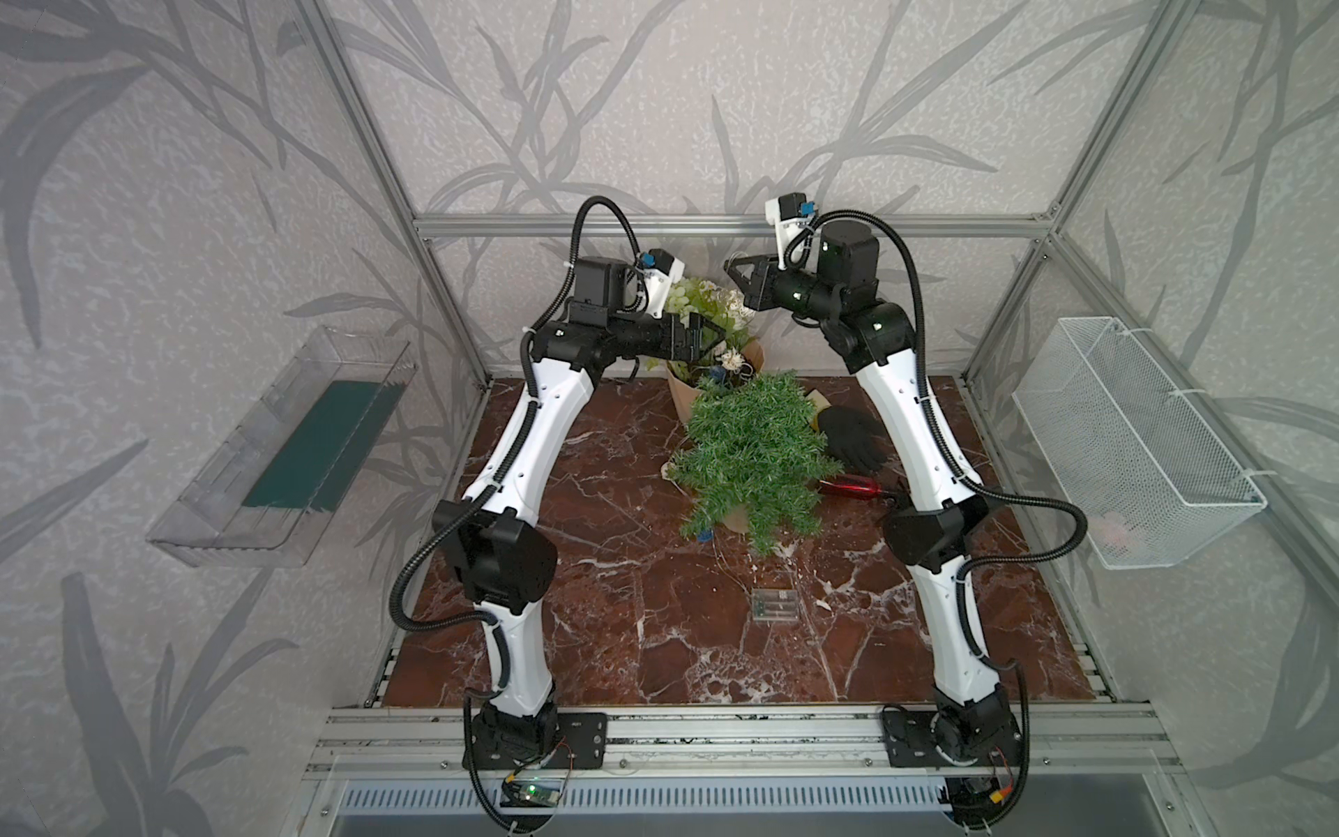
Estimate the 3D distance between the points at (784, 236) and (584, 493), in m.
0.632
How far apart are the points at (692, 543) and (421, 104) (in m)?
0.862
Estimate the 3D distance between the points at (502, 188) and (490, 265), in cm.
17.5
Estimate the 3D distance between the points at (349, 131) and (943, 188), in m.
1.010
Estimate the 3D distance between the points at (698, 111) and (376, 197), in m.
0.570
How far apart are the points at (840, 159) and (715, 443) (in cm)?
56.1
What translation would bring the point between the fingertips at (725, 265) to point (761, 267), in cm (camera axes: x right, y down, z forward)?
4.2, 3.1, -9.3
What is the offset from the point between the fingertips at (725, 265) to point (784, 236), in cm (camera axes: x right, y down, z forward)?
7.3, -1.3, -8.1
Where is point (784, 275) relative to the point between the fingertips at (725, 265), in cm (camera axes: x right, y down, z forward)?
7.4, 3.6, -7.7
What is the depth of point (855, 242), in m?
0.575
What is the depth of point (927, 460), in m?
0.565
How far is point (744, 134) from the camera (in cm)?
86.6
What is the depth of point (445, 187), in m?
0.925
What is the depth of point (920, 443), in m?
0.568
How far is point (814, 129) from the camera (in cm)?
85.8
